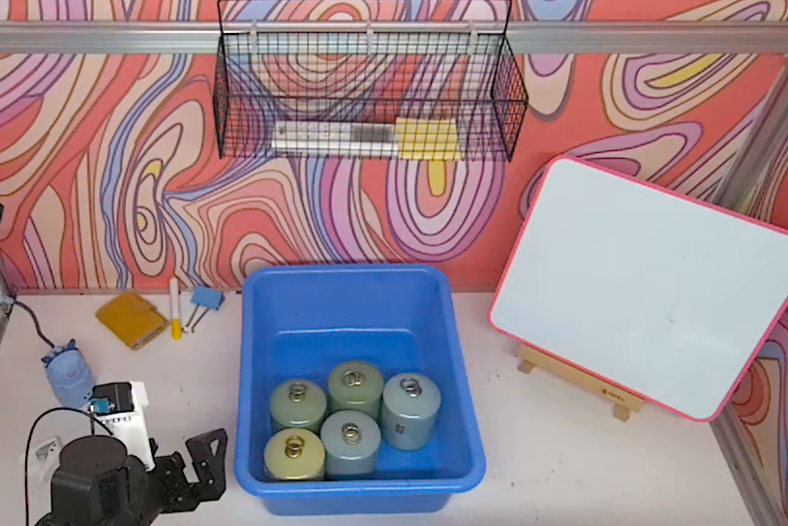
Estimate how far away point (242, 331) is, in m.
1.01
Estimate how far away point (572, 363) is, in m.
1.06
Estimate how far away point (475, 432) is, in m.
0.90
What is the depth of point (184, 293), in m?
1.23
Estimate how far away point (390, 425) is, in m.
0.98
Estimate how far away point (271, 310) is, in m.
1.12
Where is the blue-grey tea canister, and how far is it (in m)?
(350, 440), 0.927 m
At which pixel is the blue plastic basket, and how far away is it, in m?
(296, 323), 1.148 m
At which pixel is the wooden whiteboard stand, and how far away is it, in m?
(530, 359), 1.080 m
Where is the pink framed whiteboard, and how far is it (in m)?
(668, 316), 0.974 m
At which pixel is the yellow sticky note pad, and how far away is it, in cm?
(135, 322), 117.5 cm
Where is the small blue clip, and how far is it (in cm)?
(204, 297), 121.4 cm
